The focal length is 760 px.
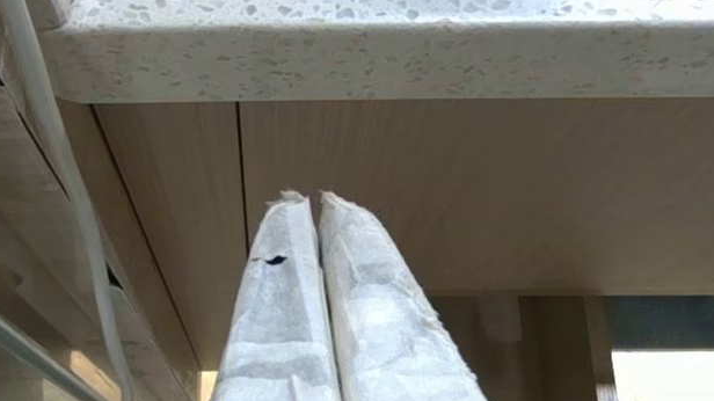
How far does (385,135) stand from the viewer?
0.984 ft

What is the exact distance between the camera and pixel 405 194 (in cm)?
35.7

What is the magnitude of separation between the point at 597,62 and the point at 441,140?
8.4 cm

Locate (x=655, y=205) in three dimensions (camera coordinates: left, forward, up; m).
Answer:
(-0.140, 0.388, -0.004)

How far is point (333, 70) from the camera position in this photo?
0.222 m

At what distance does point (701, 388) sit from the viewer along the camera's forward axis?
782mm

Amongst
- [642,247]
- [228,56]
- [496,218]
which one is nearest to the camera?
[228,56]

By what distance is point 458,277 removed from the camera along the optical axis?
50.2 cm

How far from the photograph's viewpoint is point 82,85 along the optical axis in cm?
21.5

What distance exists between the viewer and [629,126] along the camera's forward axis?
306 mm

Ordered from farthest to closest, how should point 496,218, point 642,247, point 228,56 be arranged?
point 642,247
point 496,218
point 228,56

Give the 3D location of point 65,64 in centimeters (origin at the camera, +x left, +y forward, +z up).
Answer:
(8.6, 21.0, 4.0)

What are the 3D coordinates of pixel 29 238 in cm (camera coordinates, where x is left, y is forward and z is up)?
(12.6, 27.0, -1.4)

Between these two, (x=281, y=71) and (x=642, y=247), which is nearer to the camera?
(x=281, y=71)

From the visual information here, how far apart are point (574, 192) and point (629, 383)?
18.70 inches

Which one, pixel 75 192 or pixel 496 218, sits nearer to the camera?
pixel 75 192

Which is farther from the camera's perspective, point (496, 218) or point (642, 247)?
point (642, 247)

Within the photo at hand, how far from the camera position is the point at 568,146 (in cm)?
32.0

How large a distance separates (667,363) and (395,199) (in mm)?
543

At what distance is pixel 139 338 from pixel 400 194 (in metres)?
0.181

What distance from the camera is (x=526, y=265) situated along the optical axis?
0.479m

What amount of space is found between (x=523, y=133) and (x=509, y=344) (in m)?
0.461
